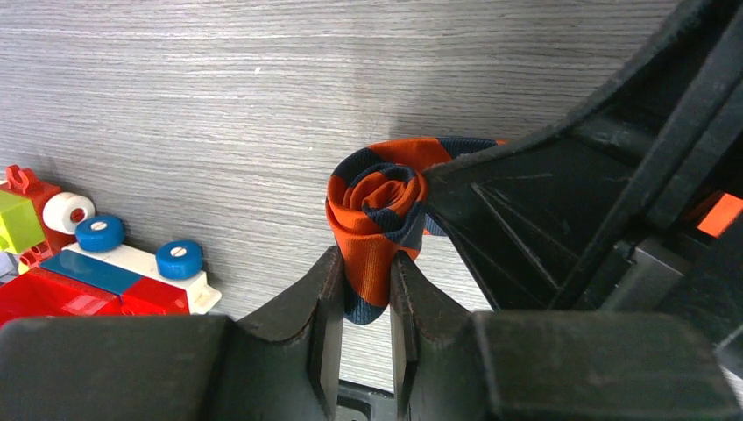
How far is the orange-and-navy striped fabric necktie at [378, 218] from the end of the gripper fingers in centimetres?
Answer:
approx. 3.3 centimeters
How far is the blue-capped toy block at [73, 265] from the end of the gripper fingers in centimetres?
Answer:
approx. 21.2 centimeters
